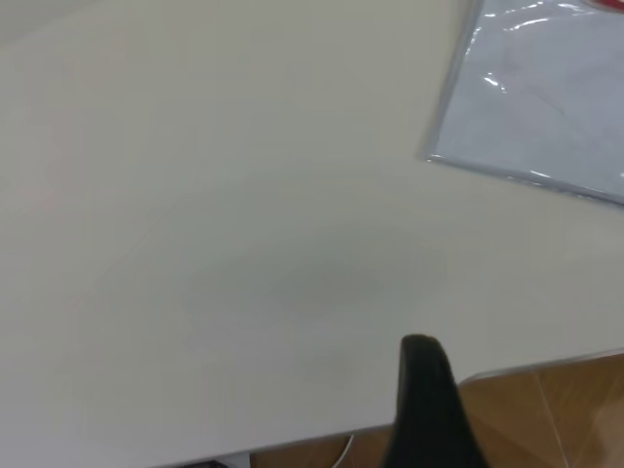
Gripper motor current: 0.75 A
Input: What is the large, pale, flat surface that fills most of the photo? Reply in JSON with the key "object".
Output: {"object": "tabletop"}
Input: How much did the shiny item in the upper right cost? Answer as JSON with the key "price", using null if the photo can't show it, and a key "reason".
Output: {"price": null, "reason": "The photo does not show what the item cost."}
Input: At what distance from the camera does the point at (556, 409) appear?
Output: 132.8 cm
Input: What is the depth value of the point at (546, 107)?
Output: 56.5 cm
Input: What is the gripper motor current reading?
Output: The gripper motor current is 0.75 A.
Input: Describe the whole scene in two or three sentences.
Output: A plain, pale tabletop fills most of the view, with a shiny grey, plastic-looking item in the upper right and a bit of red at the top corner. A dark, blurry finger-like shape reaches in from the bottom. Past the table's edge there is a brown surface.
